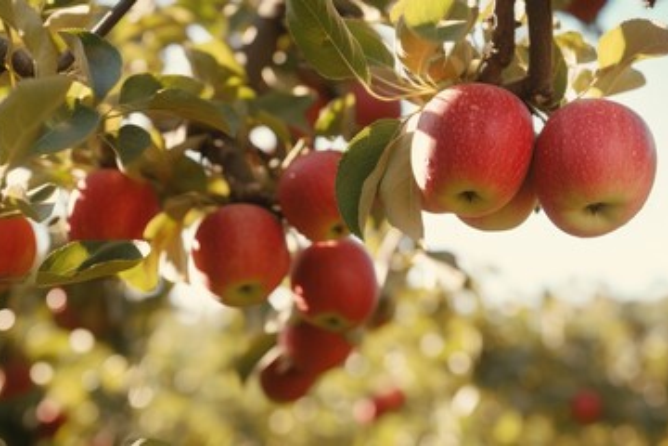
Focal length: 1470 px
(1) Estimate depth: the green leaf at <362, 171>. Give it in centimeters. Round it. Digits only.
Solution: 90
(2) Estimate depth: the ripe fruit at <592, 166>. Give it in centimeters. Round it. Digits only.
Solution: 87
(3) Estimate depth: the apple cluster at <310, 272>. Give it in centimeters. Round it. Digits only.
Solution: 116
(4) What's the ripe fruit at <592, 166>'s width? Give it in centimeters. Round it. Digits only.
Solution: 7
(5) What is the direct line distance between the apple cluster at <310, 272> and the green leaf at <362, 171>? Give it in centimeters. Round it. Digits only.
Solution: 27
